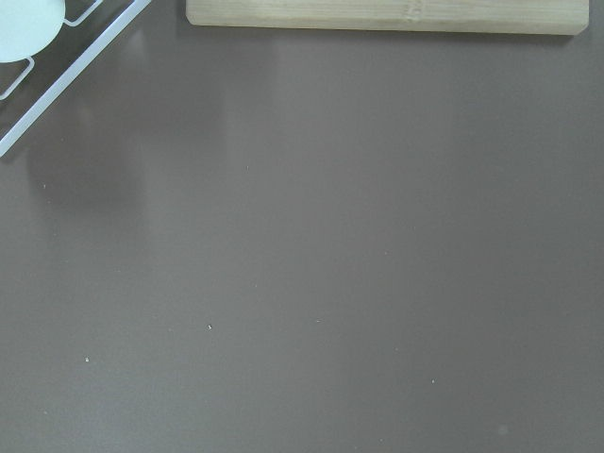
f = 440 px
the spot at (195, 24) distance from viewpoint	364 millimetres
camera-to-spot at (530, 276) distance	368 millimetres
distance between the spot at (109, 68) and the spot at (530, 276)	396 millimetres
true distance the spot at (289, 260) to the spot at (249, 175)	79 millimetres
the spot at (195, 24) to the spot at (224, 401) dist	317 millimetres
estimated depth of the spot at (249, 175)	370 millimetres
